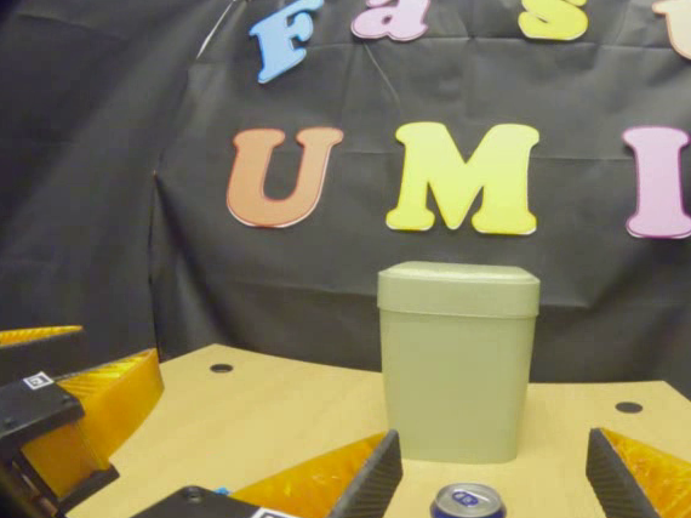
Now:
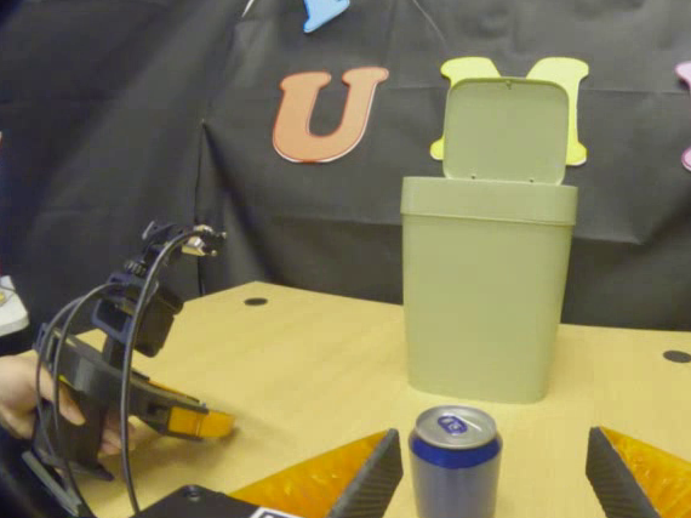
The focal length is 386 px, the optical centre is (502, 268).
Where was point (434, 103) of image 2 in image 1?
[389, 170]
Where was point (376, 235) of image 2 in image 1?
[334, 304]
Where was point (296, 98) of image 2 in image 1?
[249, 157]
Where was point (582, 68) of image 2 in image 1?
[533, 136]
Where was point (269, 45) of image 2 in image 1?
[222, 94]
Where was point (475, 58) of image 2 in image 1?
[430, 124]
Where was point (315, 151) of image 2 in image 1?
[270, 215]
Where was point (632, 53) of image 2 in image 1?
[581, 118]
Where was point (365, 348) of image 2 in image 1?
[342, 419]
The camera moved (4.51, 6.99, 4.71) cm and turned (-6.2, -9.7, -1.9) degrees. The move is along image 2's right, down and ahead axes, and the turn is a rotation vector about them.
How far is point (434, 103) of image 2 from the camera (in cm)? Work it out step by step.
Same point in image 1: (389, 170)
Lens distortion: too large to triangulate
Depth by eye ≈ 81.1 cm
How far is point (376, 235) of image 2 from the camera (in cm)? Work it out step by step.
Same point in image 1: (334, 304)
Lens distortion: too large to triangulate
Depth by eye ≈ 83.8 cm
